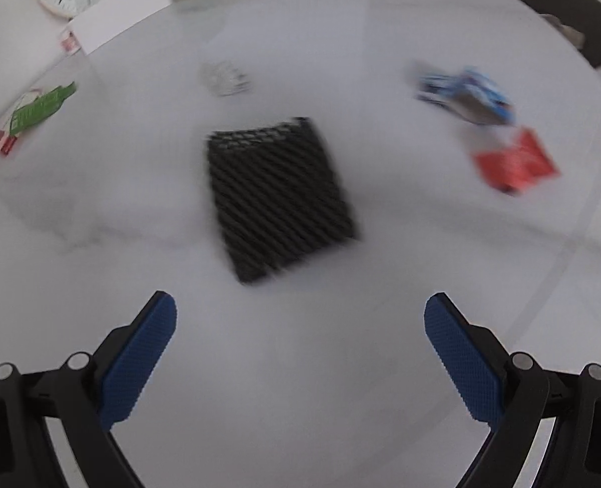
Question: Identify whichever of the white card at x=123, y=16 and the red wrapper at x=516, y=163 lies farther from the camera.
Answer: the white card

Question: Identify whichever of the round white table at x=305, y=363 and the blue wrapper at x=470, y=91 lies farther from the camera.
Answer: the blue wrapper

Question: Identify whichever of the surface at x=228, y=69 and the surface at x=319, y=355 lies farther from the camera.
Answer: the surface at x=228, y=69

Question: Identify whichever of the surface at x=158, y=415 and the surface at x=129, y=165 lies farther from the camera.
Answer: the surface at x=129, y=165

Question: Identify whichever of the surface at x=103, y=37 and the surface at x=205, y=107 lies farther from the camera.
Answer: the surface at x=103, y=37

Question: How far is it from the round white table at x=305, y=363 over to the white card at x=123, y=16, in metres?
Answer: 0.611 m

Question: Where along the depth axis is the surface at x=209, y=28, counting from the camera, in metres?
Answer: 0.356 m

Question: Between the surface at x=158, y=415 and the blue wrapper at x=470, y=91, how far is it, in metres?
Answer: 0.394 m

